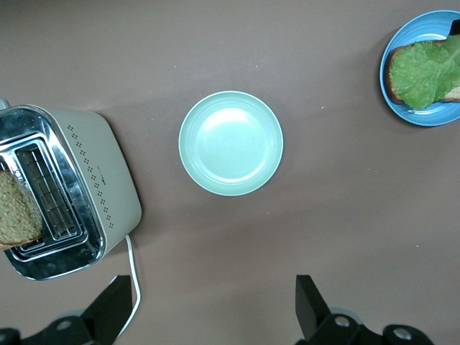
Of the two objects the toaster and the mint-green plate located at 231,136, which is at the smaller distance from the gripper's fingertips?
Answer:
The toaster
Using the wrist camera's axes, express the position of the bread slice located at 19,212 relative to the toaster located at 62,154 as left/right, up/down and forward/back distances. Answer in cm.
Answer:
Left: 7.4 cm, down: 8.3 cm, forward: 1.8 cm
